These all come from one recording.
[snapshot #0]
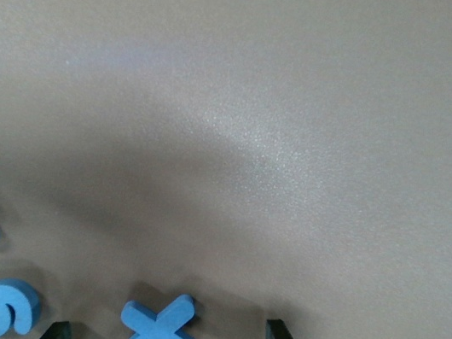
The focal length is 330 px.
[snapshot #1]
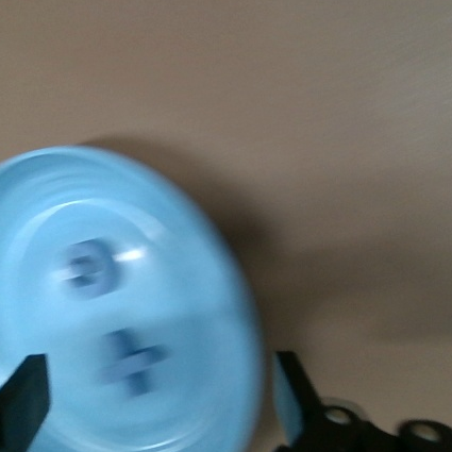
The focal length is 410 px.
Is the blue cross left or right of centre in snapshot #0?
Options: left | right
left
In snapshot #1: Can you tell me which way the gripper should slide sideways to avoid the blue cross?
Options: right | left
right
